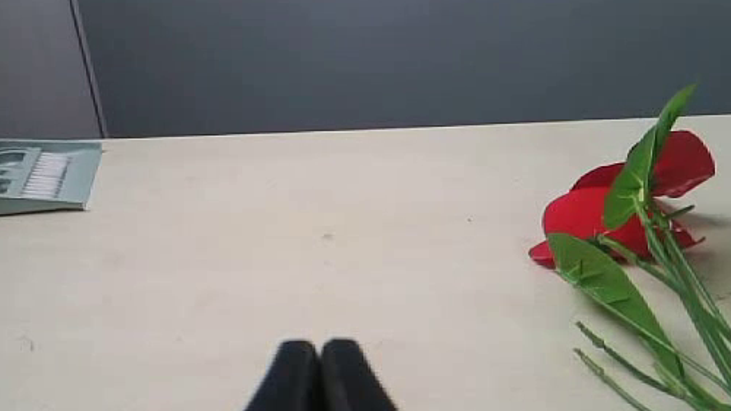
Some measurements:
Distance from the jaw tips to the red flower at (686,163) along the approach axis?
The red flower at (686,163): 13.8 in.

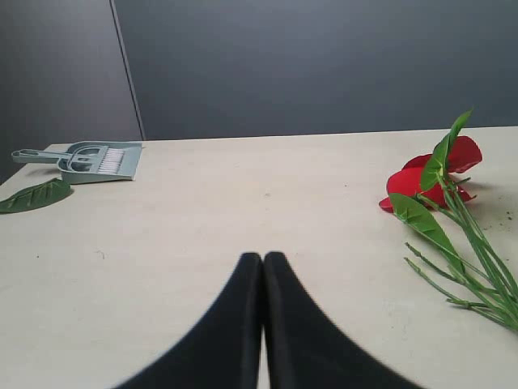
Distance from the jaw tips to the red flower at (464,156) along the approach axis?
The red flower at (464,156): 13.9 in.

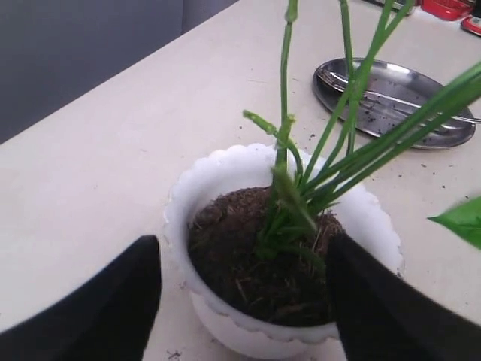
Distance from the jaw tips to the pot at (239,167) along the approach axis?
The pot at (239,167): 4.6 in.

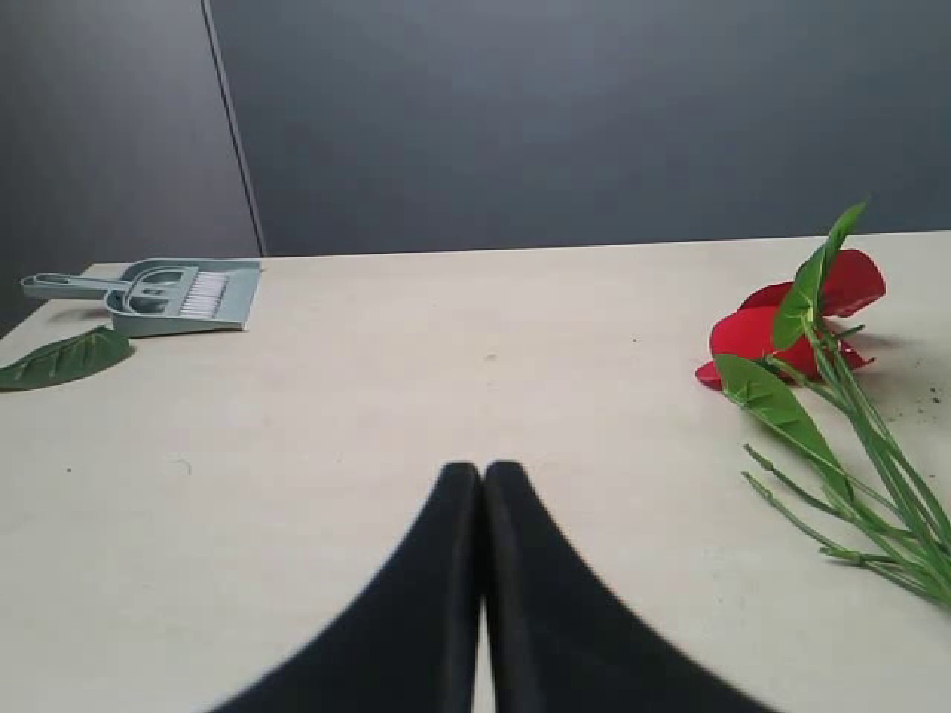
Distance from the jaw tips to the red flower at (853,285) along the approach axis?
The red flower at (853,285): 13.9 in.

